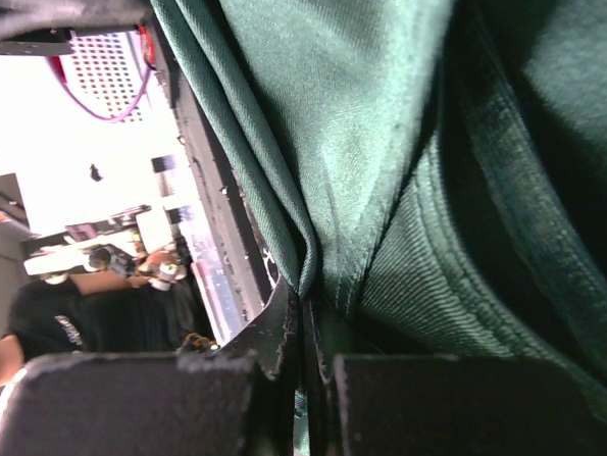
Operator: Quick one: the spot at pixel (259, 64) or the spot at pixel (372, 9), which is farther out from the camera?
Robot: spot at pixel (259, 64)
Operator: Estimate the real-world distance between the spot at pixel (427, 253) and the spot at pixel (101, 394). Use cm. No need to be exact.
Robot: 6
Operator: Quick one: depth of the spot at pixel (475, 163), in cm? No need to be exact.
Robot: 7
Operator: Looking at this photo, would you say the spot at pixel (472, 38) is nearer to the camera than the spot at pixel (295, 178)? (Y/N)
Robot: Y.
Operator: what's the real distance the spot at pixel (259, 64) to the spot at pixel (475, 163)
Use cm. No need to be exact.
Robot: 6
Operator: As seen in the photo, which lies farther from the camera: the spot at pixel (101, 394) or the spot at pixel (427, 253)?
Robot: spot at pixel (427, 253)
